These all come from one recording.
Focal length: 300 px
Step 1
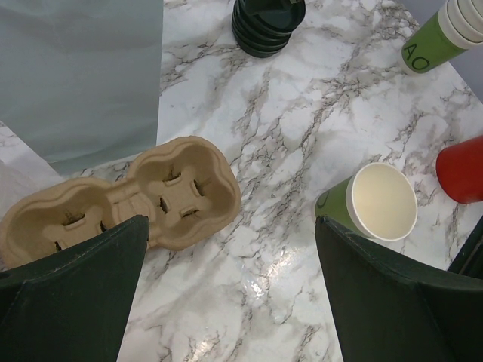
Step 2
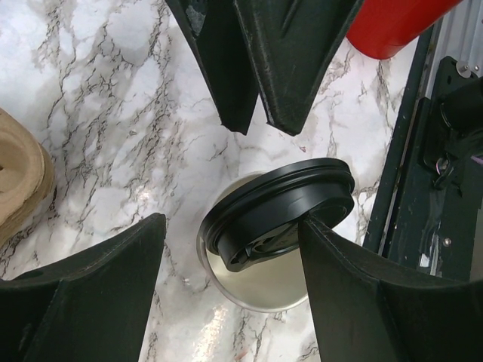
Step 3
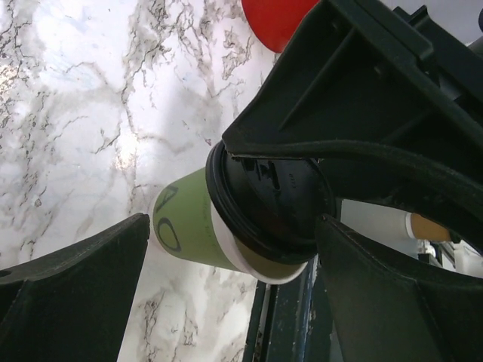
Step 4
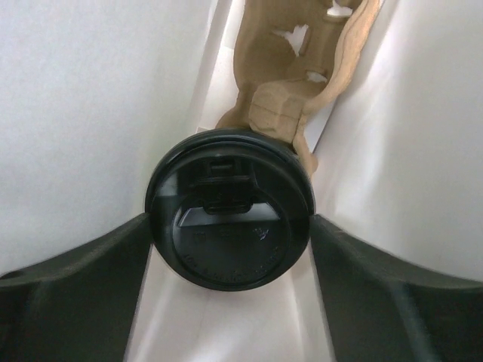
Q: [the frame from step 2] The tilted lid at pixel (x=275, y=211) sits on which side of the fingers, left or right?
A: right
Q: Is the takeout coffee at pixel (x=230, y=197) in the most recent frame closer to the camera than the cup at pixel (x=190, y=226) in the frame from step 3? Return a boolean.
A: True
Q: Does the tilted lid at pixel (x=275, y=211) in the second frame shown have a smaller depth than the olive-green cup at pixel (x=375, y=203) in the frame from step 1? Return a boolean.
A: True
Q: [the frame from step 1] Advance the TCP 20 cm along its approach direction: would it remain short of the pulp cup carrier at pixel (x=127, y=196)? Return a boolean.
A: False
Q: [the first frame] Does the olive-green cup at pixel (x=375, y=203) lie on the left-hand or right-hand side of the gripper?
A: right
